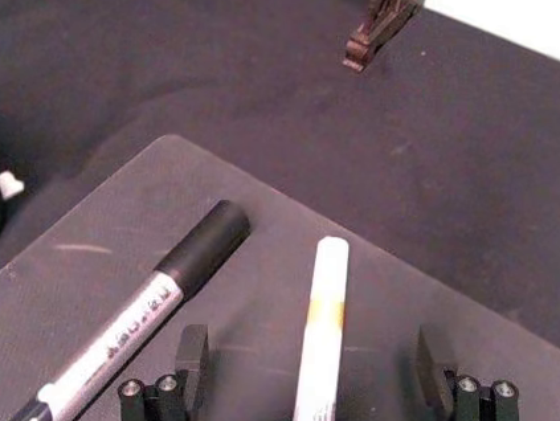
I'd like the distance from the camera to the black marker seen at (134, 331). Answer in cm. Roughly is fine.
20 centimeters.
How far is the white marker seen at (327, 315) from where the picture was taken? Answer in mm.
207 millimeters.
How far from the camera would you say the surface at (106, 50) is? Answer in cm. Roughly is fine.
33 centimeters.
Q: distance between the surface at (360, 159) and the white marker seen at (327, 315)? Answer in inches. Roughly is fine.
4 inches.
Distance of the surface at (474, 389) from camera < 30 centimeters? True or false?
True.
